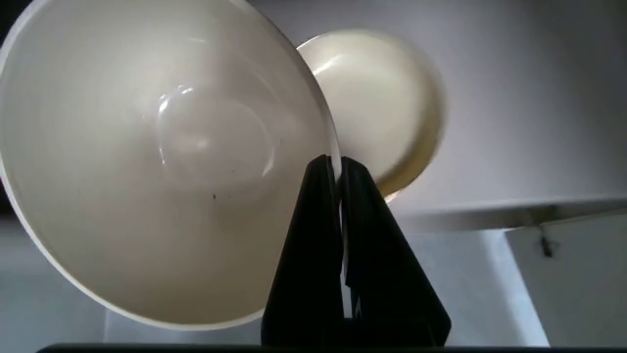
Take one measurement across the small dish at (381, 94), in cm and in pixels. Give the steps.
Real span ≈ 13.7 cm
Endpoints: (353, 29), (417, 176)
Span in pixels = √((417 − 353)² + (176 − 29)²) = 160 px
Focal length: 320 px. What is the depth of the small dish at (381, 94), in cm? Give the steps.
Distance from the camera = focal length × real span ÷ span in pixels = 320 × 13.7 ÷ 160 = 27.4 cm
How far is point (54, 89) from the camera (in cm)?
14.1
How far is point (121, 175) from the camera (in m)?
0.170
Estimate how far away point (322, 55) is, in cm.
27.9
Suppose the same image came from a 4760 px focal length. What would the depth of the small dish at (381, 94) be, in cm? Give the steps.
Distance from the camera = focal length × real span ÷ span in pixels = 4760 × 13.7 ÷ 160 = 407.6 cm
